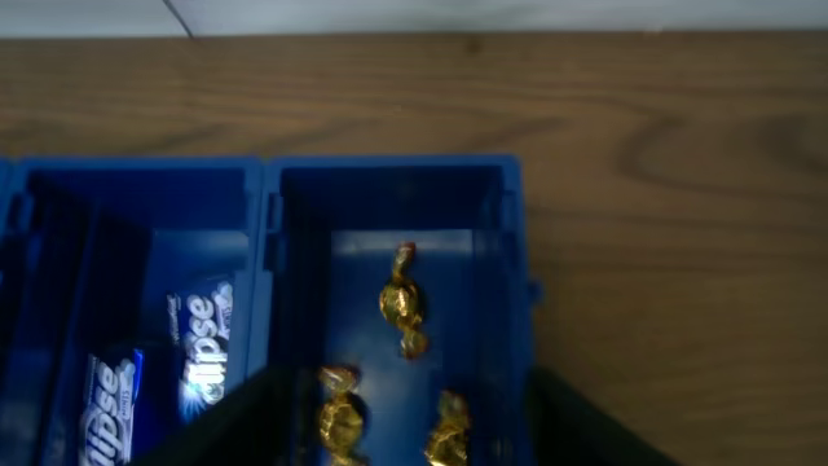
How far in the gripper's pointing direction does the gold candies lie beyond the fingertips?
About 105 millimeters.
How far in the gripper's pointing direction does the blue packs lie beyond the fingertips?
About 78 millimeters.
In this wrist-cam shot, is the blue packs on the left or the right side of the fingers?
Left.
What lateral correction lines the TCP up with the gold candies?
Left 7 millimeters.
